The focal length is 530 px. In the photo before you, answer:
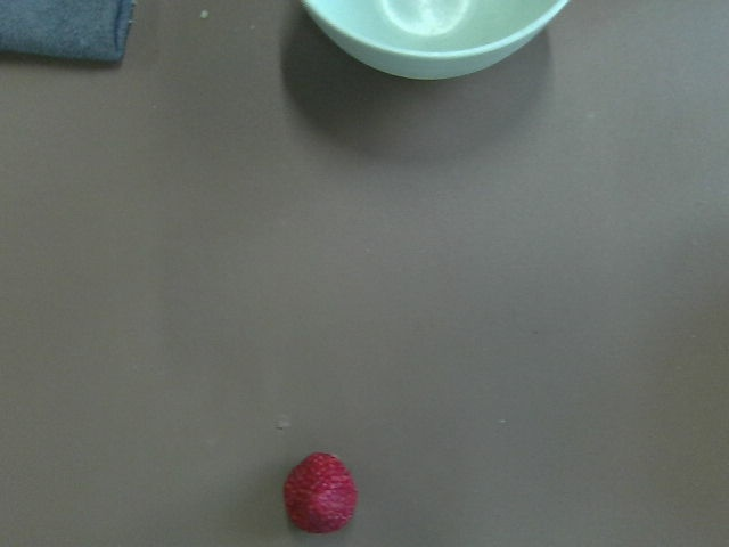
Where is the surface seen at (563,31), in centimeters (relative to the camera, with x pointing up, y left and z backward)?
(12.1, -9.9, -26.5)

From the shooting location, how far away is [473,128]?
0.260m

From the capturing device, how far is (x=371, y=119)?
0.263 metres

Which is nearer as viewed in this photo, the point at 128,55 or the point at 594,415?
the point at 594,415

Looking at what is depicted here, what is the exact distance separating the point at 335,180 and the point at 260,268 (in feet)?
0.185

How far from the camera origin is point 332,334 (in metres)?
0.249

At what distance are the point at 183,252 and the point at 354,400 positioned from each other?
0.109m

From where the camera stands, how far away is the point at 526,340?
246mm

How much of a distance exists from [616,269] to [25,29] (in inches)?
12.41

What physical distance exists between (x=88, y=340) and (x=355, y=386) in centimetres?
13.1

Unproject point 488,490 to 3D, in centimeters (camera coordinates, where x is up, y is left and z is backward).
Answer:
(-9.9, -5.5, -23.7)

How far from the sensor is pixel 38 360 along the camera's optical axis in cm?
25.3

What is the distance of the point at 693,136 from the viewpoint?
0.255 meters

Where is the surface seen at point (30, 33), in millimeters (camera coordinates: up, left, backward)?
(120, 170, -264)

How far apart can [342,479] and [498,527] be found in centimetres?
7.5

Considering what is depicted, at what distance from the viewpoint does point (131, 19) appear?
275mm

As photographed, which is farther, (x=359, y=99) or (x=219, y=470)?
(x=359, y=99)

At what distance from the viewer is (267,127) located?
264 millimetres

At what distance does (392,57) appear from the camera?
0.710 feet

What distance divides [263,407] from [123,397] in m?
0.067

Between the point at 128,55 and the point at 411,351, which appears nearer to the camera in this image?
the point at 411,351
